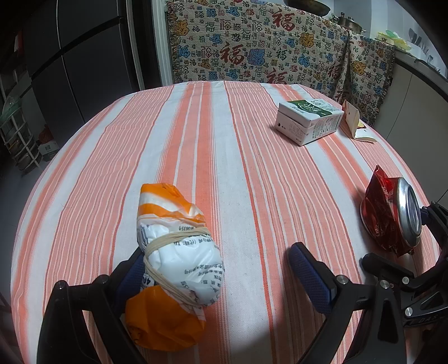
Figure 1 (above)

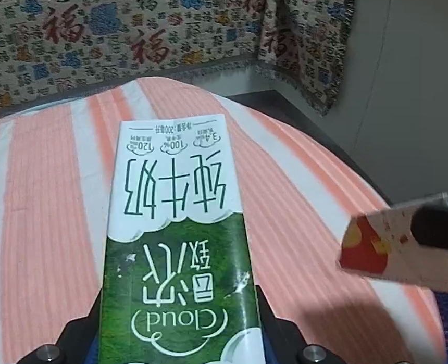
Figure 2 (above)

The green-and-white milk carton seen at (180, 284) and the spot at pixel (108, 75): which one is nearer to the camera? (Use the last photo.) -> The green-and-white milk carton seen at (180, 284).
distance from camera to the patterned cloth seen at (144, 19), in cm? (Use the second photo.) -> 82.7 centimetres.
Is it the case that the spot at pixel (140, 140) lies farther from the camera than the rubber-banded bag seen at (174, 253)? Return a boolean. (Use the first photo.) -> True
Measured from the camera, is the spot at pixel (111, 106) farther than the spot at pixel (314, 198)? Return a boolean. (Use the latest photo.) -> True
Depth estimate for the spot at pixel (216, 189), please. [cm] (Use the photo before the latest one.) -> 14.1 centimetres.
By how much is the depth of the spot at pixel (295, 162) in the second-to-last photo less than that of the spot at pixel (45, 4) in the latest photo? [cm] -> 50.2 centimetres.
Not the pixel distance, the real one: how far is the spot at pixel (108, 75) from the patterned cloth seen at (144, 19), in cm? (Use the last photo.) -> 20.8 centimetres.
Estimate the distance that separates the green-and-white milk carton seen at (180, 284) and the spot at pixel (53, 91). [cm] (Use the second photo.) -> 95.4 centimetres.
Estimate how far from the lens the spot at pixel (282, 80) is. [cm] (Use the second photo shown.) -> 114.1 centimetres.
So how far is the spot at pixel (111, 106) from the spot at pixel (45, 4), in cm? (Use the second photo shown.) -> 56.3 centimetres.
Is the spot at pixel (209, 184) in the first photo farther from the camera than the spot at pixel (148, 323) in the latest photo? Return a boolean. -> True
